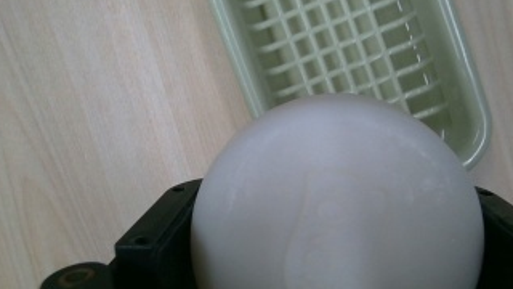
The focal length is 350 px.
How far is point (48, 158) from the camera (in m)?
0.166
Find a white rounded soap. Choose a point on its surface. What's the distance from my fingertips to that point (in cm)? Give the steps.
Where the fingertips would meet: at (318, 201), depth ≈ 11.2 cm
White rounded soap: at (337, 220), depth ≈ 6.5 cm
Ahead = object depth - fingertip depth = 6.5 - 11.2 = -4.7 cm
Right of the fingertips ≈ 0.0 cm
Down from the fingertips ≈ 0.0 cm
Straight-line distance = √(ahead² + right² + down²) = √((-4.7)² + 0.0² + 0.0²) = 4.7 cm
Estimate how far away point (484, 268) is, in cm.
7.8
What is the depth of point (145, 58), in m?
0.161
